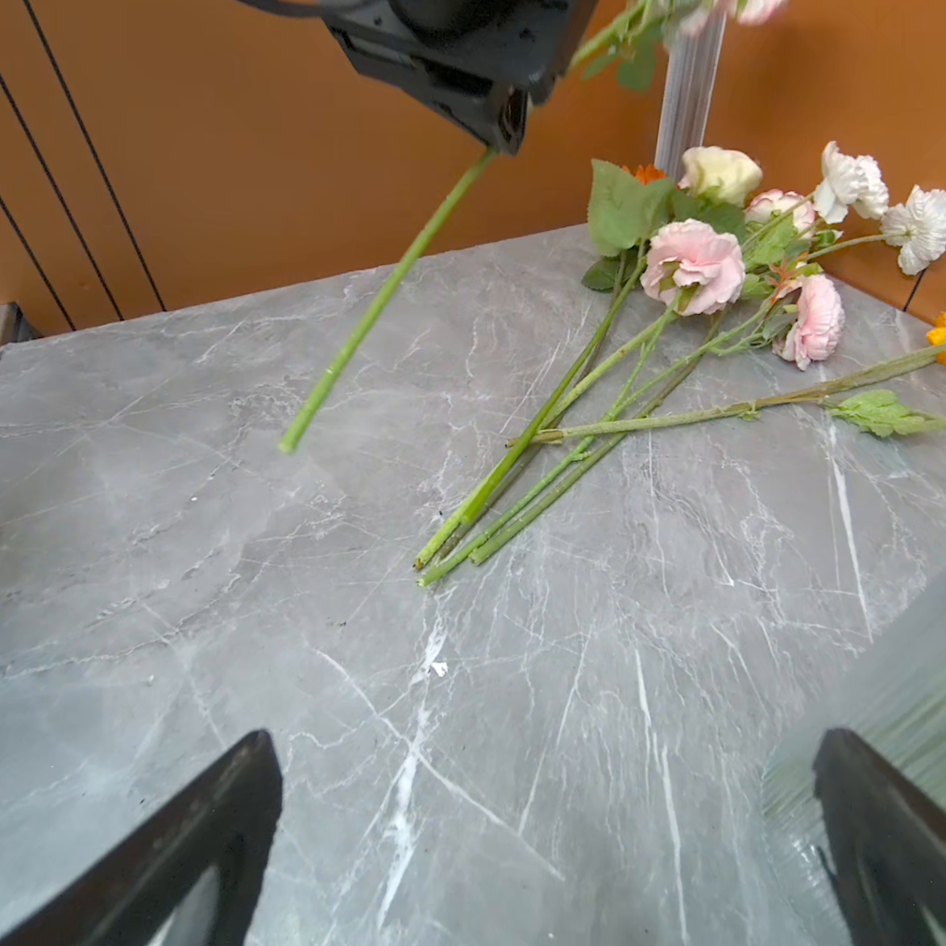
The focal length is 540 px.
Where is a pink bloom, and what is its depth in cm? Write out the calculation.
Pixel: (691, 279)
Opposite edges: (647, 257), (743, 279)
Span in pixels = √((743 − 647)² + (279 − 257)²) = 98 px
Real span ≈ 7.6 cm
Depth = focal length × real span / span in pixels = 540 × 7.6 / 98 = 41.9 cm
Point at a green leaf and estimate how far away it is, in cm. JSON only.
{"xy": [627, 205], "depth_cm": 53.2}
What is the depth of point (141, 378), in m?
0.397
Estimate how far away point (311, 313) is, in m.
0.471
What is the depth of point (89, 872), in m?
0.066
